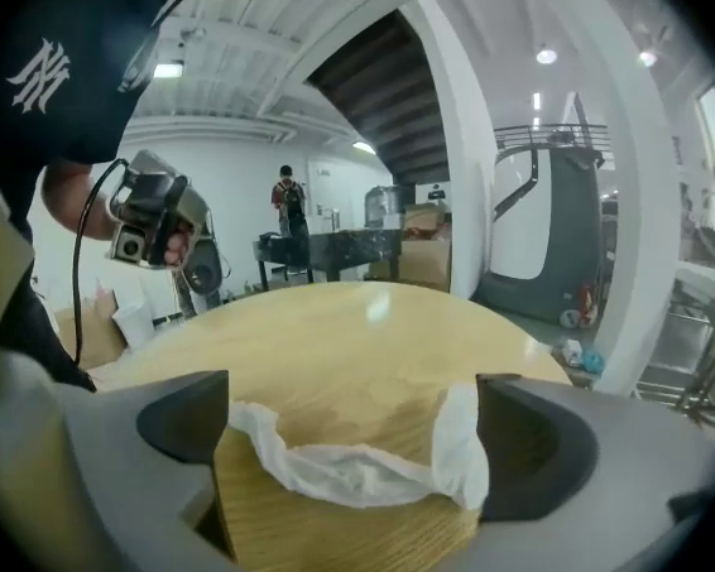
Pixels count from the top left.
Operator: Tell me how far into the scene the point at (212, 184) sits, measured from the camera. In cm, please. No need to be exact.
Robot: approx. 207 cm
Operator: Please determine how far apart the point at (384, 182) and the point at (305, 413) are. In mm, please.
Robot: approx. 5298 mm
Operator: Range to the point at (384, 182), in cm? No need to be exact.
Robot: approx. 459 cm
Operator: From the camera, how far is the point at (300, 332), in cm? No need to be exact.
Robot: approx. 26 cm
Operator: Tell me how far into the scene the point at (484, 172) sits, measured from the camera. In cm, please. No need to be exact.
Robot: approx. 124 cm
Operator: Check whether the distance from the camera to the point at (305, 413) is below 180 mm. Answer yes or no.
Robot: yes
